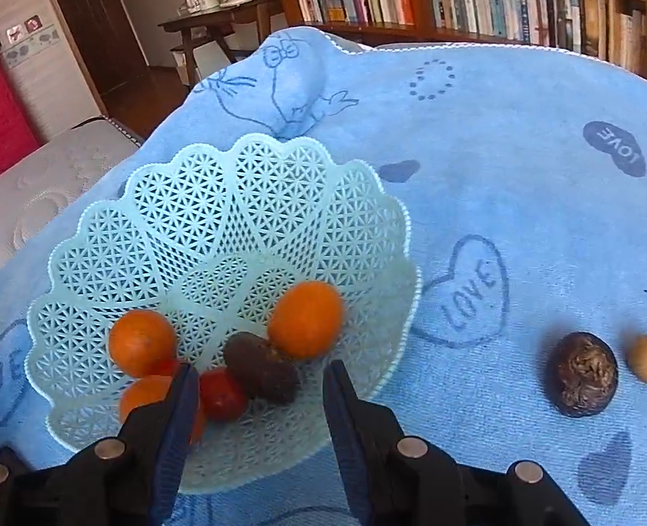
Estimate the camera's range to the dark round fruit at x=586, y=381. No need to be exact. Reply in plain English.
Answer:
In this image, the depth of the dark round fruit at x=586, y=381 is roughly 15 cm.
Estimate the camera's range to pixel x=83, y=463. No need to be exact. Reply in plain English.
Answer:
In this image, the depth of pixel x=83, y=463 is roughly 6 cm.
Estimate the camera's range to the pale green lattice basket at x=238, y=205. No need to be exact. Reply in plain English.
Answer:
In this image, the depth of the pale green lattice basket at x=238, y=205 is roughly 27 cm.
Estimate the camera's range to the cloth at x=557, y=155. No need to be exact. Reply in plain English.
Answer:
In this image, the depth of the cloth at x=557, y=155 is roughly 28 cm.
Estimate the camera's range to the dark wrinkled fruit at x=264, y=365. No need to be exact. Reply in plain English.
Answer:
In this image, the depth of the dark wrinkled fruit at x=264, y=365 is roughly 17 cm.
